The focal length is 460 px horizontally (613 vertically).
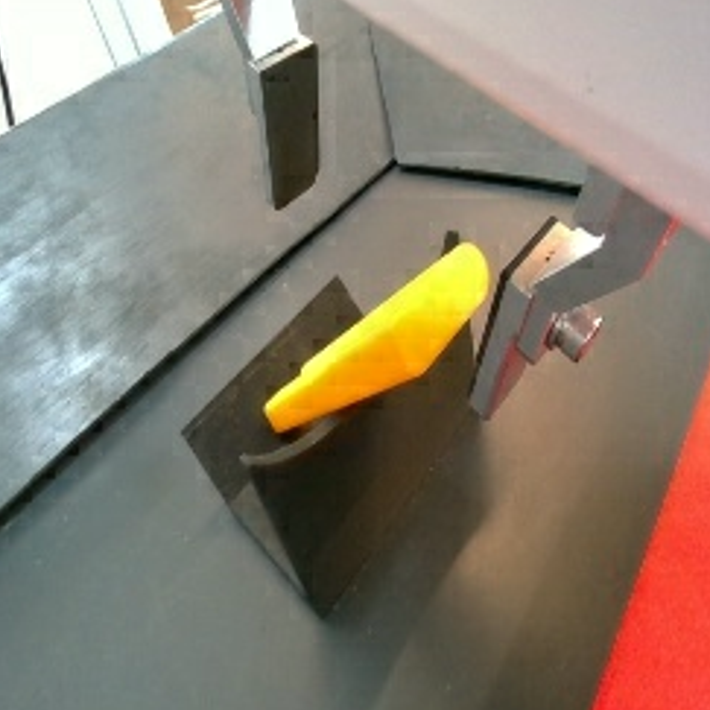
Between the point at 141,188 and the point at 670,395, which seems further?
the point at 141,188

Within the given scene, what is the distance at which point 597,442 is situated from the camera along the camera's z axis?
0.209 metres

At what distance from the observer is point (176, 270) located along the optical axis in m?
0.380

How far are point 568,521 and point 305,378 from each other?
120 mm

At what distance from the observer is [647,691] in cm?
10.5

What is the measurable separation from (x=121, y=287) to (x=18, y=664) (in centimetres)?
20.9

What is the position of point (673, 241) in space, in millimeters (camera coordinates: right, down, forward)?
(194, -52, 278)

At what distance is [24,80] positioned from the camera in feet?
1.515

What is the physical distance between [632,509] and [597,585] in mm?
31

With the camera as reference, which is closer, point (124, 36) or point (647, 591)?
point (647, 591)

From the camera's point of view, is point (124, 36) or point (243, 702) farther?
point (124, 36)

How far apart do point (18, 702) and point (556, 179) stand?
16.14 inches

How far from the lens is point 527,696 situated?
0.155 metres

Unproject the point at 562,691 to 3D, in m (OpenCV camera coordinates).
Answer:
(0.071, 0.086, 0.153)

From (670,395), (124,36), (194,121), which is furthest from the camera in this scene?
(124,36)

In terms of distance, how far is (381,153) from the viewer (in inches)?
18.88

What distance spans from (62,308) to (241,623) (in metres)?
0.251

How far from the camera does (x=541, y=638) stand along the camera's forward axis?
16.5cm

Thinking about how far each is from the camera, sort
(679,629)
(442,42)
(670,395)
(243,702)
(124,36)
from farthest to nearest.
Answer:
(124,36) > (670,395) > (243,702) > (679,629) > (442,42)

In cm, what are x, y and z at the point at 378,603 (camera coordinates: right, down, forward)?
(1.0, 7.9, 19.2)

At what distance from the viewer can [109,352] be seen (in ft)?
1.137

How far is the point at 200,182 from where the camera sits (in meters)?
0.408
